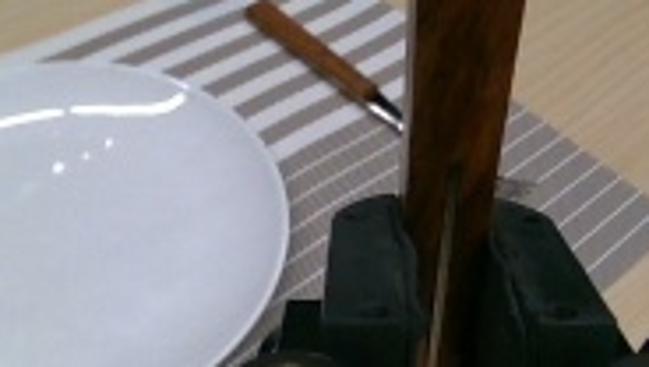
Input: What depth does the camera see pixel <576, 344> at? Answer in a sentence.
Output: The photo places pixel <576, 344> at a depth of 75 mm.
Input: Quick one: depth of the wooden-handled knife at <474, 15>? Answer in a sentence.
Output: The camera is separated from the wooden-handled knife at <474, 15> by 76 mm.
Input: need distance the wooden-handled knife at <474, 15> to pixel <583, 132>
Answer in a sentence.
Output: The Euclidean distance from the wooden-handled knife at <474, 15> to pixel <583, 132> measures 356 mm.
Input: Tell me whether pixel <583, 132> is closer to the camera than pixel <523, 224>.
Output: no
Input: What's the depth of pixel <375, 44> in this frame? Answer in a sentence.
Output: From where the picture was taken, pixel <375, 44> is about 446 mm away.
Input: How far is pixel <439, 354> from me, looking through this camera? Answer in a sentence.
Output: The distance from the camera to pixel <439, 354> comes out to 102 mm.
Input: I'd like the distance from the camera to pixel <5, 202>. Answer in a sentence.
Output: The estimated depth of pixel <5, 202> from the camera is 348 mm.
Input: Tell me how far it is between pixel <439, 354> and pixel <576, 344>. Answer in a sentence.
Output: The 3D distance between pixel <439, 354> and pixel <576, 344> comes to 29 mm.
